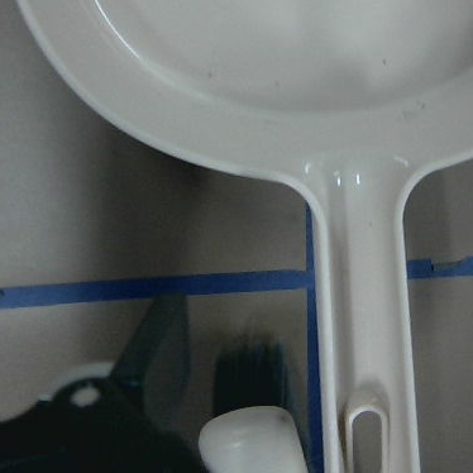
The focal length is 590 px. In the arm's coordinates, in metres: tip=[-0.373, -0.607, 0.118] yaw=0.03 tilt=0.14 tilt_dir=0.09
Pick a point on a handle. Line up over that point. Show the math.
Handle: at (363, 305)
Spot straight below the gripper: (344, 263)
Gap right in the picture ~ 0.007 m
Gap up in the picture ~ -0.015 m
Picture right, in the arm's axes = (cos(yaw), sin(yaw)) = (cos(0.03), sin(0.03)) = (1.000, 0.030)
Picture up, in the arm's axes = (-sin(yaw), cos(yaw)) = (-0.030, 1.000)
Move = gap right * picture right + gap up * picture up = 0.007 * (1.000, 0.030) + (-0.015) * (-0.030, 1.000) = (0.007, -0.015) m
Goal = tip + move = (-0.373, -0.607) + (0.007, -0.015) = (-0.366, -0.622) m
Distance to move = sqrt(0.007**2 + (-0.015)**2) = 0.017 m
Lined up before the move (within 0.02 m)? 0.017 < 0.02, so yes
